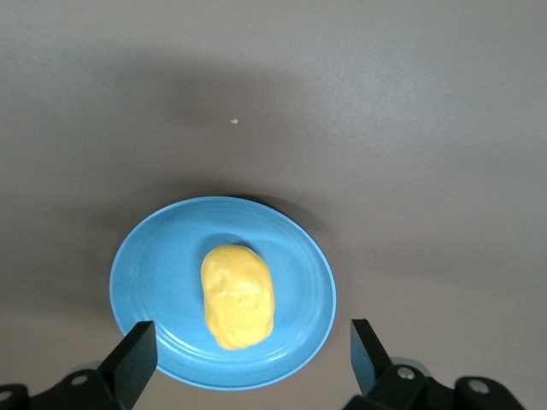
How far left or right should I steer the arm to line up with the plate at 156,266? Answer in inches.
Seen from the wrist camera, the plate at 156,266 is offset from the fingertips by 3.8 inches to the left.
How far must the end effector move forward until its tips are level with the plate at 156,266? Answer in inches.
Counting only the direction the gripper points, the plate at 156,266 is ahead of the jaw tips by 5.4 inches.
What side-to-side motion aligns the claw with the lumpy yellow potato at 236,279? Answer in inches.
Compared with the fingertips, the lumpy yellow potato at 236,279 sits off to the side by 0.7 inches to the left.
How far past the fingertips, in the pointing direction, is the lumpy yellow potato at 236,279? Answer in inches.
The lumpy yellow potato at 236,279 lies ahead of the gripper tips, along the gripper axis, by 3.6 inches.
